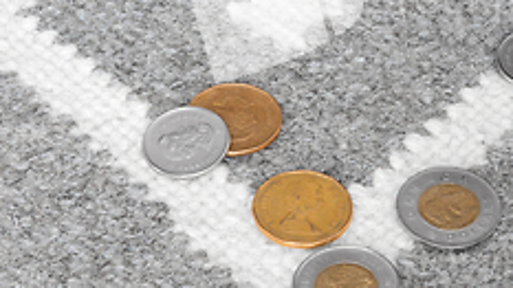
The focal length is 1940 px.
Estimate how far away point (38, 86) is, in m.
0.547
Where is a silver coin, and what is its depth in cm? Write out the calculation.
Position in the image: (448, 207)
Endpoints: (397, 198), (500, 216)
Span in pixels = √((500 - 397)² + (216 - 198)²) = 105 px
Physical span ≈ 2.8 cm
Depth = focal length · physical span / span in pixels = 1940 · 2.8 / 105 = 51.7 cm
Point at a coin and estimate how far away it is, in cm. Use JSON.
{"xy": [346, 286], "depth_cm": 50.8}
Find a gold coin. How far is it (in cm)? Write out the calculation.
Position in the image: (302, 209)
Endpoints: (252, 207), (351, 212)
Span in pixels = √((351 - 252)² + (212 - 207)²) = 99 px
Physical span ≈ 2.7 cm
Depth = focal length · physical span / span in pixels = 1940 · 2.7 / 99 = 52.9 cm
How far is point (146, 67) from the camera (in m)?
0.552
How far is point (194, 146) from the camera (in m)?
0.533
